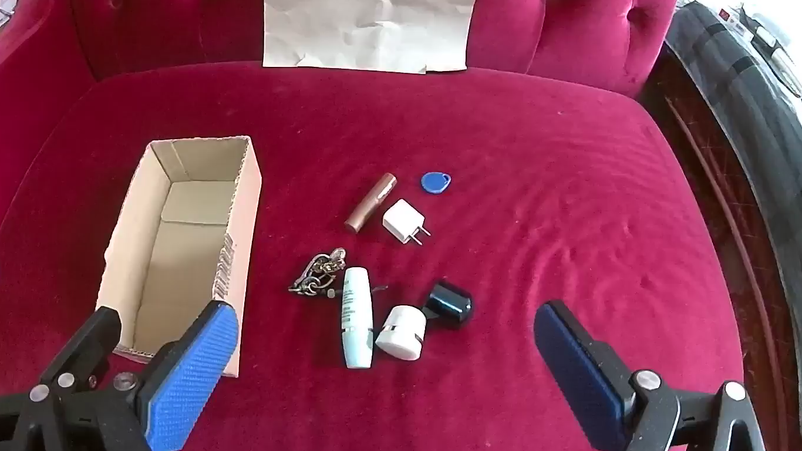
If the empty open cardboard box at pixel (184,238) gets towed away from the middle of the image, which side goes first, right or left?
Left.
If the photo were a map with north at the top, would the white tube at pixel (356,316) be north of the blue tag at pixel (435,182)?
No.
